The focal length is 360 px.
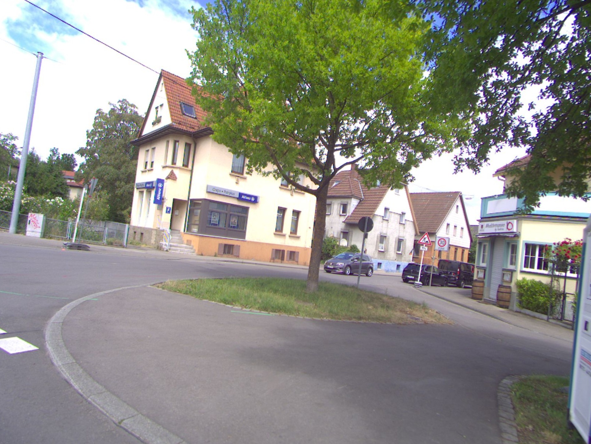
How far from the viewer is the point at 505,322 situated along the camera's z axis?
13.0m

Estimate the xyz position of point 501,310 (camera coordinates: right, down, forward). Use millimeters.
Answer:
(8743, 3605, 15205)

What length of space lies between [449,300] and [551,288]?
14.3ft

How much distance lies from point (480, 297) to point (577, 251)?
16.9 ft

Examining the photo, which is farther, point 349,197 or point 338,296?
point 349,197

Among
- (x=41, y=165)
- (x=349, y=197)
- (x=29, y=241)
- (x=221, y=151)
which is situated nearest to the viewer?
(x=29, y=241)

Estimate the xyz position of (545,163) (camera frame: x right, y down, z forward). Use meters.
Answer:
(3.53, -0.79, 5.11)

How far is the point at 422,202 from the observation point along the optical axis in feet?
155

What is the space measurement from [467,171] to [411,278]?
59.2 feet

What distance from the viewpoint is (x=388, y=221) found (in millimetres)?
35454

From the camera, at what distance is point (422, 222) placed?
144 ft

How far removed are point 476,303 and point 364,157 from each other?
10.6m

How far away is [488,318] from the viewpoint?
532 inches

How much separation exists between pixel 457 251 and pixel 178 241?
117ft

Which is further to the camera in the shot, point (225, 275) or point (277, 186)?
point (277, 186)

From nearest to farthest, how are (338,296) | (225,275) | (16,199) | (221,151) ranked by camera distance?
(338,296), (225,275), (16,199), (221,151)

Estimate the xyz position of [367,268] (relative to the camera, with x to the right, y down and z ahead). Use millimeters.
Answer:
(5086, 3168, 25524)

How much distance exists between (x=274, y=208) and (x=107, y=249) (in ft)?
38.9

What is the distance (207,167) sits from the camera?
23049 millimetres

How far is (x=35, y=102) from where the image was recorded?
18049 mm

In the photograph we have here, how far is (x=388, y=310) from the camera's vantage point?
1070 cm

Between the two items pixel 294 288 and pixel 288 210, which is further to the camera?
pixel 288 210

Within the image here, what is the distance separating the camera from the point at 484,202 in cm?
1858
